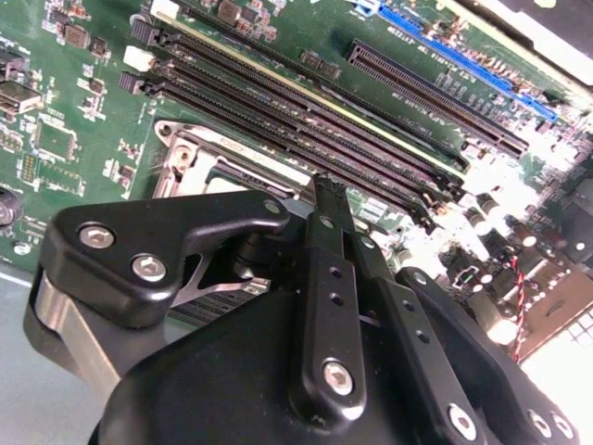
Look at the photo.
> the depth at the point at column 257, row 342?
2.8 in
> Who's closer to the camera, the point at column 302, row 264 or the point at column 442, row 47?
the point at column 302, row 264
> Report the point-to-point distance between the point at column 105, row 250 and the point at column 442, row 47.
5.5 in
> Which one's further back, the point at column 307, row 194 or the point at column 105, row 250?
the point at column 307, row 194
